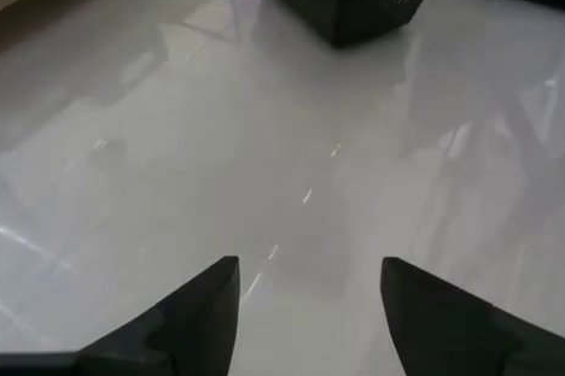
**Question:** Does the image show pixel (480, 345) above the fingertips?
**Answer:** No.

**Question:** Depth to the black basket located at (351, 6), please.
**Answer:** Approximately 31 cm.

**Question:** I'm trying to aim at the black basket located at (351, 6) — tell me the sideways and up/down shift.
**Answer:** Right by 5 cm, up by 10 cm.

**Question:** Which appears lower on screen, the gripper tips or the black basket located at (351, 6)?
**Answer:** The gripper tips.

